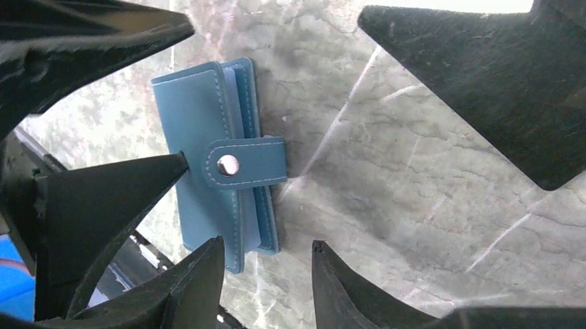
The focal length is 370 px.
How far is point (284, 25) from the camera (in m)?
0.160
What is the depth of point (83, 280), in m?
0.162
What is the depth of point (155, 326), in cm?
6.9
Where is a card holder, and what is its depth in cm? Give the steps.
Position in the image: (205, 94)
Edge pixels: (208, 62), (245, 253)
Size in pixels = sqrt((245 - 208)^2 + (253 - 62)^2) = 195 px
Physical size: about 9.5 cm
Distance from the camera = focal length * physical size / size in pixels = 370 * 9.5 / 195 = 18.0 cm
